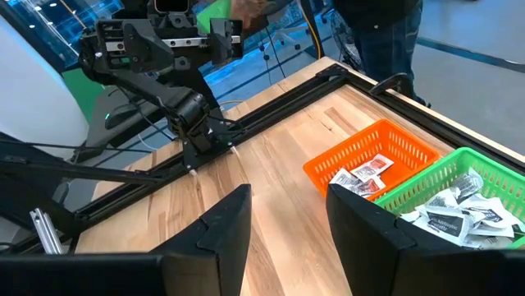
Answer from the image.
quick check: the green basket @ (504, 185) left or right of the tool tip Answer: right
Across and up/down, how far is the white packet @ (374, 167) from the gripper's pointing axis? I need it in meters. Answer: 0.16 right, 0.12 down
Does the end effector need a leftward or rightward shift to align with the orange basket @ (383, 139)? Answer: right
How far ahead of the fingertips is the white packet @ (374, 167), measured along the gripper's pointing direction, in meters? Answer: 0.29
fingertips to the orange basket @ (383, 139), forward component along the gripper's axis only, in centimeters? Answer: 31
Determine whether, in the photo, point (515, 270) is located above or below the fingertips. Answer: below
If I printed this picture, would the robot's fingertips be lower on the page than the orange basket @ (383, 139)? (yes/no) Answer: yes
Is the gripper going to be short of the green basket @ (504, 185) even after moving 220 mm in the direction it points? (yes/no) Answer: no
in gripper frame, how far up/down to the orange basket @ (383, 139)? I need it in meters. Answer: 0.08 down
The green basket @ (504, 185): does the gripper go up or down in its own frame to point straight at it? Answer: down
